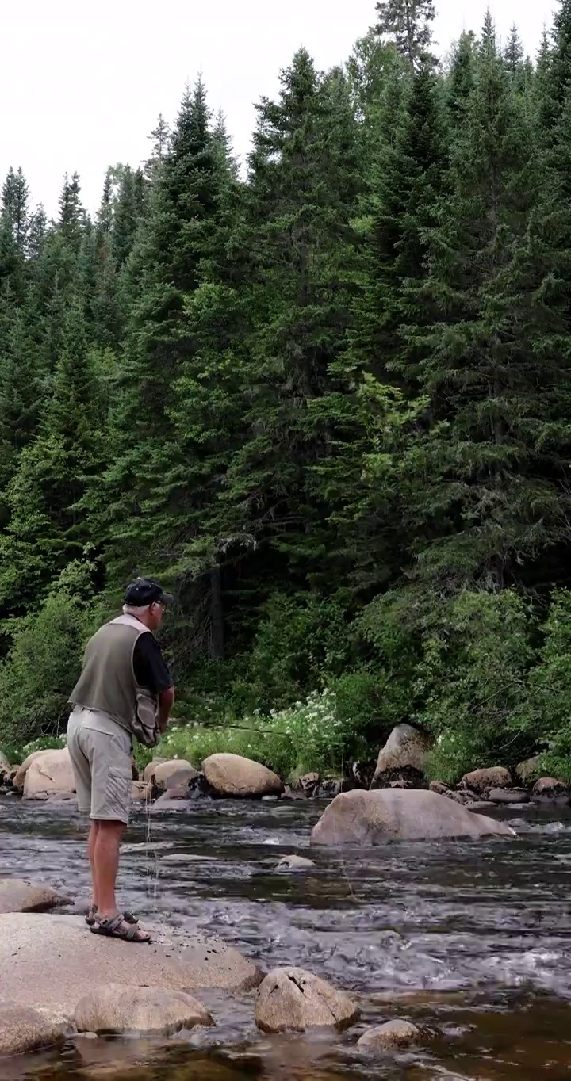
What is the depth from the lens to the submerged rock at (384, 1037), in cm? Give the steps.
Edges: (356, 1047), (417, 1027)
Actual span across the view: about 29.3 cm
Span in the image = sqrt((417 - 356)^2 + (1047 - 1027)^2) = 64 px
Focal length: about 1070 px
Depth = focal length * actual span / span in the image = 1070 * 29.3 / 64 = 489.9 cm
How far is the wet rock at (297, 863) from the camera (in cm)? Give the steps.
Edges: (277, 863), (314, 864)
Actual span across the view: about 35.0 cm
Span in the image = sqrt((314 - 277)^2 + (864 - 863)^2) = 37 px
Depth = focal length * actual span / span in the image = 1070 * 35.0 / 37 = 1012.2 cm
